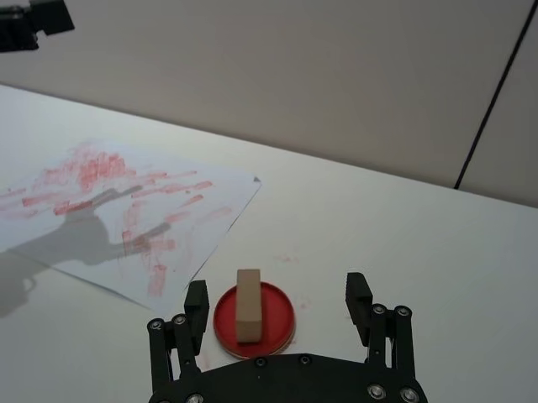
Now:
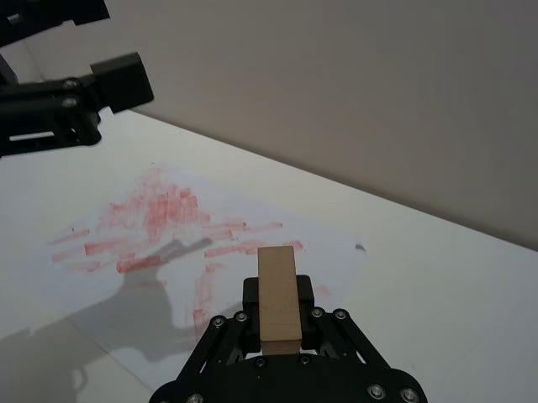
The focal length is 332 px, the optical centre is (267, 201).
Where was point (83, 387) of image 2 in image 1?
[32, 289]
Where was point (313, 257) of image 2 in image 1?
[220, 190]
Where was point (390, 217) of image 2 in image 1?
[281, 160]
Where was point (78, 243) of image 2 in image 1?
[16, 198]
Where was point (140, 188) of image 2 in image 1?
[72, 156]
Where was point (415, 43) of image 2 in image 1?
[276, 21]
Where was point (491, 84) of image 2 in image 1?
[328, 48]
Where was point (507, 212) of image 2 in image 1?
[360, 145]
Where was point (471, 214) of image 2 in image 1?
[339, 151]
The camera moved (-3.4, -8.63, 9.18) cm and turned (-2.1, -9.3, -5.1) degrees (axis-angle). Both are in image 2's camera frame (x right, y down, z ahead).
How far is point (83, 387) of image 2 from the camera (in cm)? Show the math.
Match in image 1: (32, 289)
Lens distortion: small
Without the rotation = (32, 289) rotated by (2.1, 9.3, 5.1) degrees = (101, 252)
Shift in y = 252 - 387 = -135 px
Pixels from centre = 252 - 201 = 51 px
Depth = (focal length · move down - pixels from centre · move ahead) / shift = (332 · (-8.63) - 51 · 9.18) / (-135) = (-2865.16 - 468.18) / (-135) = -3333.34 / (-135) = 24.7 cm
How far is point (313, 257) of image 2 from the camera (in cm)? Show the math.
Match in image 1: (220, 190)
Lens distortion: small
Without the rotation = (220, 190) rotated by (2.1, 9.3, 5.1) degrees = (276, 176)
Shift in y = 176 - 257 = -81 px
Pixels from centre = 176 - 201 = -25 px
Depth = (focal length · move down - pixels from centre · move ahead) / shift = (332 · (-8.63) - (-25) · 9.18) / (-81) = (-2865.16 - (-229.5)) / (-81) = -2635.66 / (-81) = 32.5 cm
